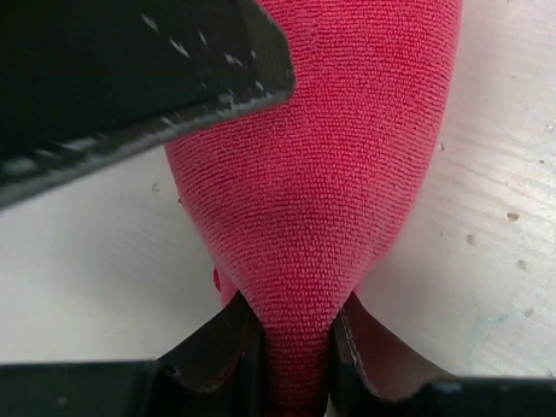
From where the camera stands, is the spot at (x=299, y=365) or the spot at (x=152, y=39) closer?
The spot at (x=152, y=39)
From where the camera stands, is the spot at (x=226, y=176) or the spot at (x=256, y=374) closer?
The spot at (x=256, y=374)
From where the camera stands, is the spot at (x=177, y=336) or the spot at (x=274, y=369) closer?
The spot at (x=274, y=369)
Depth of the spot at (x=62, y=212) from the viewer? A rough figure will do. Say it as you would aloud.
Twenty-one centimetres
